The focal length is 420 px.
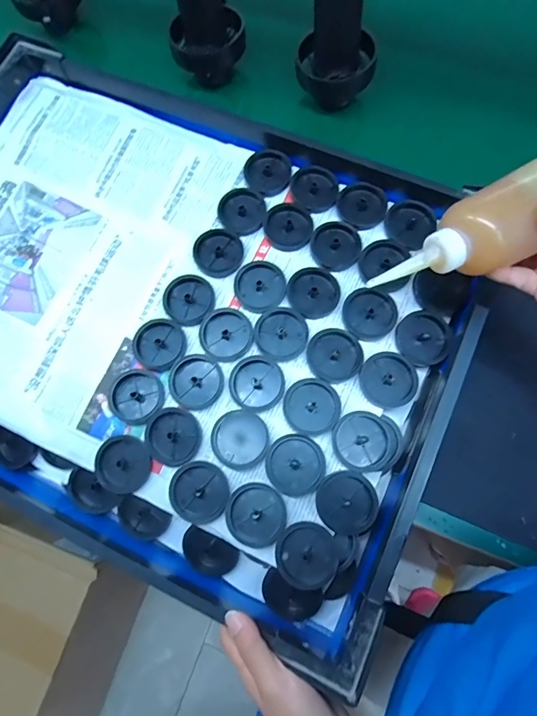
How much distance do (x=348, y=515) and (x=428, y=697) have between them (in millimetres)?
134

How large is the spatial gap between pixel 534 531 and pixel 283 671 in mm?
271

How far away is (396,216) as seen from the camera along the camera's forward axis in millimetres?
445

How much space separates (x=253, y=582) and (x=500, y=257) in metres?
0.349

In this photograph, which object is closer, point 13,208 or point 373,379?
point 373,379

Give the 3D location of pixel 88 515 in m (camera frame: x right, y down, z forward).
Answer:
(-0.172, 0.150, 0.402)

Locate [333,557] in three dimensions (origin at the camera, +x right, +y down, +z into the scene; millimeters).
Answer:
(57, 173, 366)

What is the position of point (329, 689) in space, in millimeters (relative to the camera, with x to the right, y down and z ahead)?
(45, 244, 310)

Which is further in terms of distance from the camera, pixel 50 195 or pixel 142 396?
pixel 50 195

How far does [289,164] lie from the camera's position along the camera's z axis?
1.541 ft

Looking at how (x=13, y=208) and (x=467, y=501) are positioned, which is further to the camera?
(x=13, y=208)

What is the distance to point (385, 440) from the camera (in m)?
0.387

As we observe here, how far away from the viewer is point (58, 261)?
46.3 cm

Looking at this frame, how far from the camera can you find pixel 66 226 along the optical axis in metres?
0.471

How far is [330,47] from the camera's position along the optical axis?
497 millimetres

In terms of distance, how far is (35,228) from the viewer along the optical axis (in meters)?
0.469

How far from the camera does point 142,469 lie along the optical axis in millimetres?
406

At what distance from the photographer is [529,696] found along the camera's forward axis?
207mm

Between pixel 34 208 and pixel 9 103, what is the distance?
0.136m

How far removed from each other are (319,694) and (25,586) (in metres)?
0.652

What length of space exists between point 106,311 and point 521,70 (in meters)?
0.634
